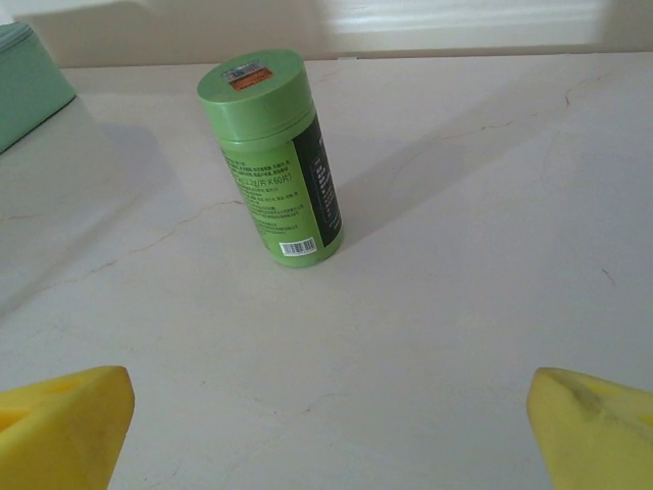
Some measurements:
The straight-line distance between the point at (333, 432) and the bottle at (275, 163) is 4.7 inches.
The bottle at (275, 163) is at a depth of 7.2 inches.
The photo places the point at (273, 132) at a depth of 6.7 inches.
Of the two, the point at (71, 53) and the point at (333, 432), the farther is the point at (71, 53).
